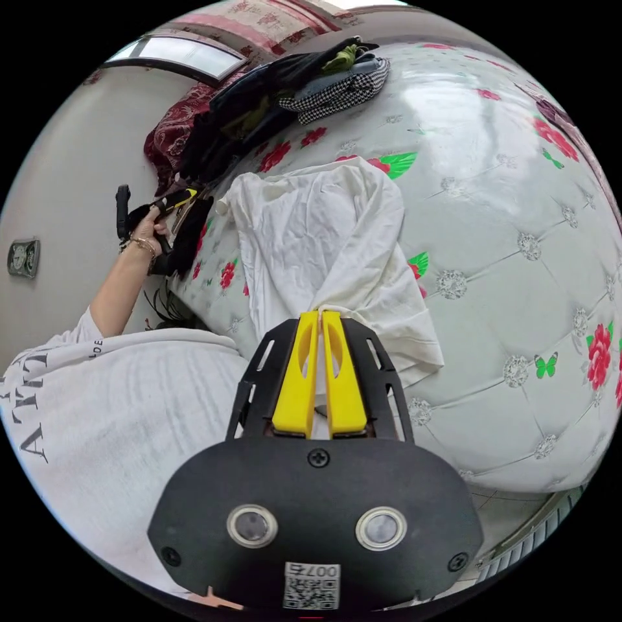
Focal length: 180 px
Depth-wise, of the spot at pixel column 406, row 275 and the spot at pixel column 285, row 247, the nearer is the spot at pixel column 406, row 275.
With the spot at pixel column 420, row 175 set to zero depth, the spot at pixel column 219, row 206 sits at 26.1 cm.
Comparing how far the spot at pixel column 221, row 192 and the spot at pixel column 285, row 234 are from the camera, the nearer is the spot at pixel column 285, row 234.
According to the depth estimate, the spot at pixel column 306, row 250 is 27.8 cm from the camera.
